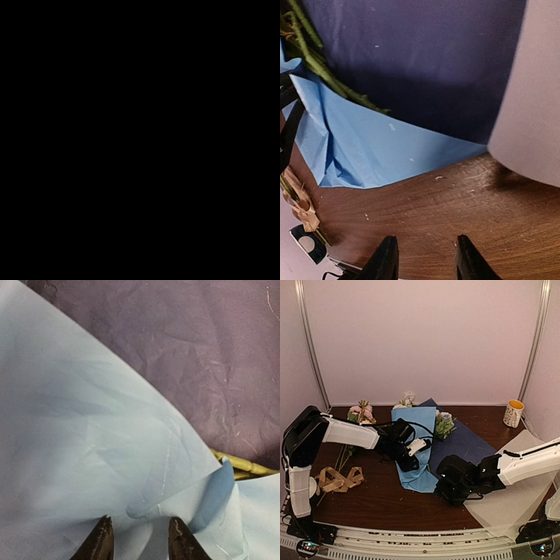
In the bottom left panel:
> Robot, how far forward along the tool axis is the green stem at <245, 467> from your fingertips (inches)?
0.3 in forward.
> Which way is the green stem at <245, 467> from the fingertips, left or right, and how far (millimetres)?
Probably 51 mm to the right.
